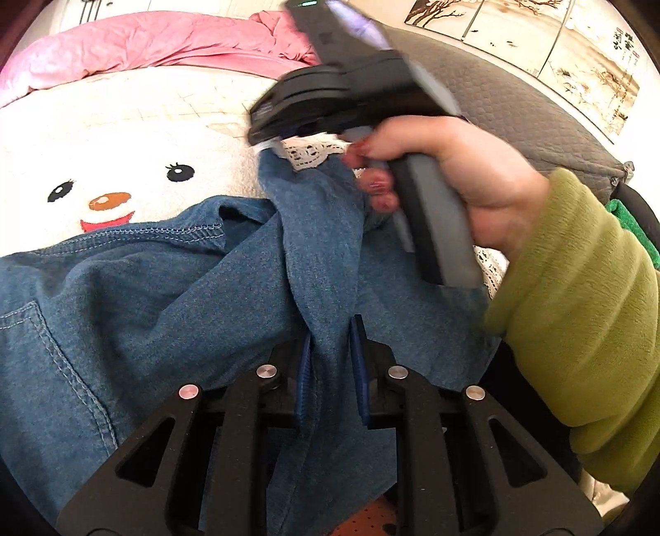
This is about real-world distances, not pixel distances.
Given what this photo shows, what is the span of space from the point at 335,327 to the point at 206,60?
79.7 centimetres

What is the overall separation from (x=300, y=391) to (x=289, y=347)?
0.96 inches

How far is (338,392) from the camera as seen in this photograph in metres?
0.108

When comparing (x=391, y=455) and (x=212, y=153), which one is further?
(x=212, y=153)

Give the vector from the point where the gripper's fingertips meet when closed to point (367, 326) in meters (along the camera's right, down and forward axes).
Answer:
(0.021, 0.000, 0.006)

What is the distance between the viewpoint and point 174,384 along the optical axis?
0.259ft

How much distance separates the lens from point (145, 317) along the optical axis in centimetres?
8.6

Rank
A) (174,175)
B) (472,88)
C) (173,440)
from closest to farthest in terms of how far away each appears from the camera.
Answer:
(173,440), (174,175), (472,88)

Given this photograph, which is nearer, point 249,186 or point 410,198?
point 410,198

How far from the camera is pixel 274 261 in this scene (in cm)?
11.7

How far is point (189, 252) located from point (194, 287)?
0.023 metres

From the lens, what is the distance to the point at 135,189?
0.482ft

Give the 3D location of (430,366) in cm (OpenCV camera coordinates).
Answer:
(6.3, 6.5, 14.1)

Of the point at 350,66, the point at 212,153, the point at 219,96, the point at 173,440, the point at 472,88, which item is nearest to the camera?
the point at 173,440

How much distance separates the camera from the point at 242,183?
197 millimetres

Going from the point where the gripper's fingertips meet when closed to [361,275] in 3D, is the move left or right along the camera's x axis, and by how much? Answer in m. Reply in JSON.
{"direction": "right", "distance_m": 0.020}

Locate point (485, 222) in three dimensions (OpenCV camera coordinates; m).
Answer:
(0.084, -0.022, 0.117)

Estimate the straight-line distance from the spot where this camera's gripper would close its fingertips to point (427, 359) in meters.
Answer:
0.068

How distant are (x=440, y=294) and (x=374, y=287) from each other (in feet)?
0.200

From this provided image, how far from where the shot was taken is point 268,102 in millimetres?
120

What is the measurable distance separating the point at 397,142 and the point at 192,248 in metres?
0.117

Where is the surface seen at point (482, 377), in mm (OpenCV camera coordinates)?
(120, 90, 159)

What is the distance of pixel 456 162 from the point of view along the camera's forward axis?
107mm

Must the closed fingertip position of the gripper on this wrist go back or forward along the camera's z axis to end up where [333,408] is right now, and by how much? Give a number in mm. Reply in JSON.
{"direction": "back", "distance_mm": 27}

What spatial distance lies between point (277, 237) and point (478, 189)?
0.104 metres

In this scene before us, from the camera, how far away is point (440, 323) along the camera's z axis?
16.3cm

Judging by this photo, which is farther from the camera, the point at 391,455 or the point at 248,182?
the point at 248,182
